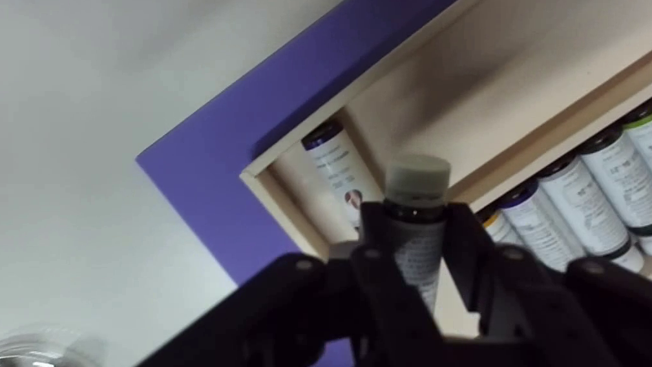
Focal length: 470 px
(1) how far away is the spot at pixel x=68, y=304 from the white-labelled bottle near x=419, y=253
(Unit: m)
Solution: 0.255 meters
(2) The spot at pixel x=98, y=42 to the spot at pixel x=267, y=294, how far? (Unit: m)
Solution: 0.214 meters
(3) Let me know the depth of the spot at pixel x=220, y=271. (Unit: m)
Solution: 0.298 meters
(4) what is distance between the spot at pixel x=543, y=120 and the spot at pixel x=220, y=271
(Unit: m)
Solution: 0.210 meters
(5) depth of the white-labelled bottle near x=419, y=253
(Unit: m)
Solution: 0.156 meters
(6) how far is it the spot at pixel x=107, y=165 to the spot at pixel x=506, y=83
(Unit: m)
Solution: 0.231 meters
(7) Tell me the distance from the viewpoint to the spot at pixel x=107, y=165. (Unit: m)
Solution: 0.280 meters
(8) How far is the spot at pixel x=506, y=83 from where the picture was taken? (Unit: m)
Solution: 0.254 meters
